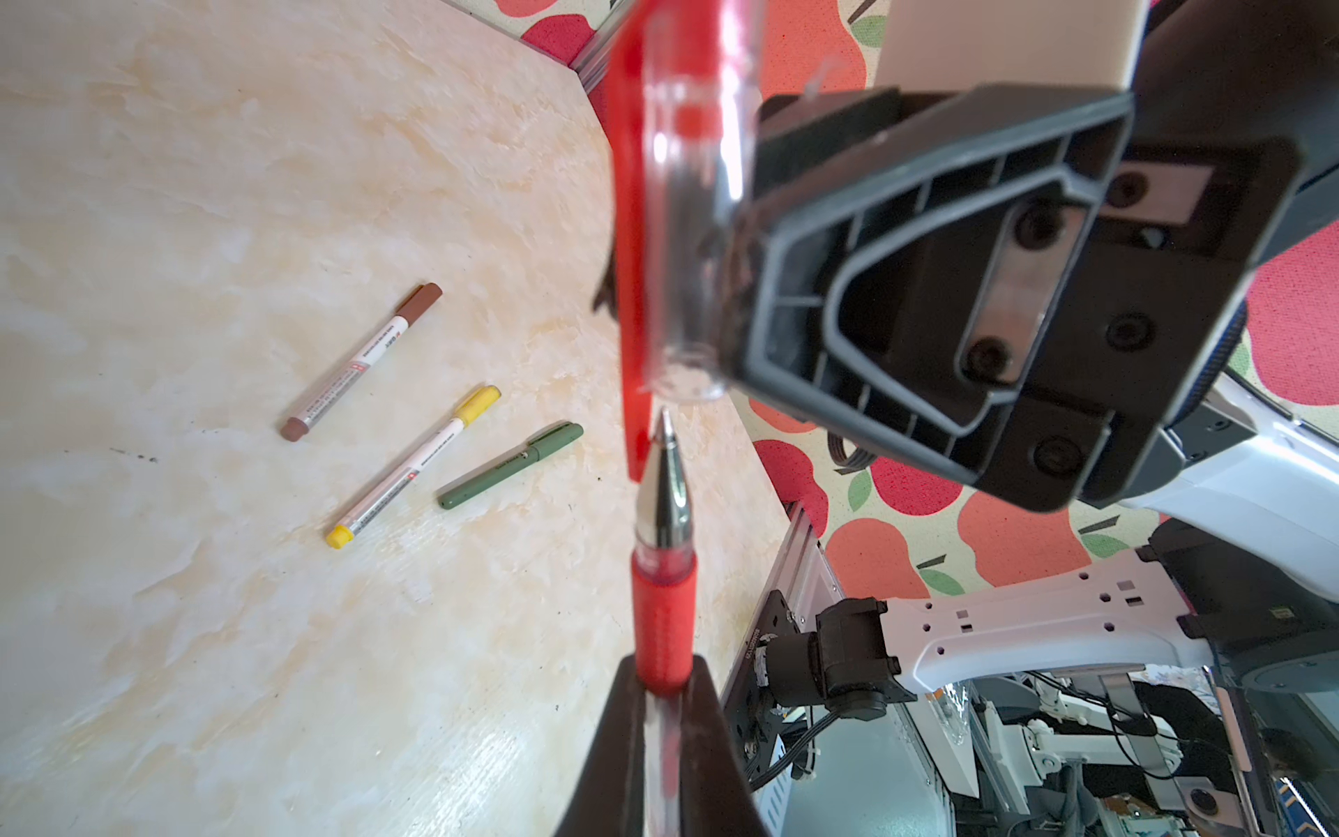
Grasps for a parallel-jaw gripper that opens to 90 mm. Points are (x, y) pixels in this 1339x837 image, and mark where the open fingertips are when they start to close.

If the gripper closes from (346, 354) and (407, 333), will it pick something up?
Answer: No

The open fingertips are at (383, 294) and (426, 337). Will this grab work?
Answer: Yes

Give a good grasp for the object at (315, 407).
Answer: [[347, 331], [395, 370]]

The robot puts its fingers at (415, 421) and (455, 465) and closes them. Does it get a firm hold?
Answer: Yes

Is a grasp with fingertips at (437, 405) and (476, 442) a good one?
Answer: Yes

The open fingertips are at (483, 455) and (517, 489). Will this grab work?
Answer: Yes

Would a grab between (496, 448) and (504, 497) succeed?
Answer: No

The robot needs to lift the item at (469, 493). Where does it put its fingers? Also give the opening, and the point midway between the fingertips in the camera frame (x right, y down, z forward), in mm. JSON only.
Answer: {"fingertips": [[508, 440], [529, 481]], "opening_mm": 33, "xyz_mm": [-106, 37, 352]}

